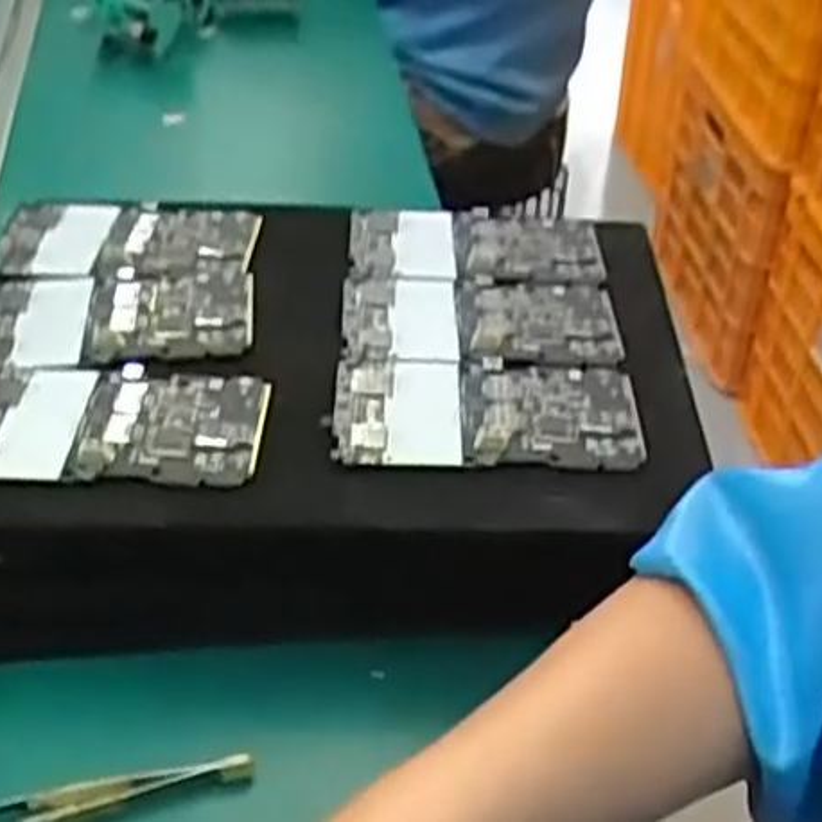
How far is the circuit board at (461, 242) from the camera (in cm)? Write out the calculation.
Edge pixels: (348, 245), (601, 251)
Physical size ≈ 13.6 cm
Size in the image = √((601 − 348)² + (251 − 245)²) = 253 px
Focal length ≈ 1140 px
Depth = focal length × physical size ÷ size in the image = 1140 × 13.6 ÷ 253 = 61.3 cm
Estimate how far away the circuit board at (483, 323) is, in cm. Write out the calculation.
Edge pixels: (341, 318), (618, 326)
Physical size ≈ 13.6 cm
Size in the image = √((618 − 341)² + (326 − 318)²) = 277 px
Depth = focal length × physical size ÷ size in the image = 1140 × 13.6 ÷ 277 = 56.0 cm
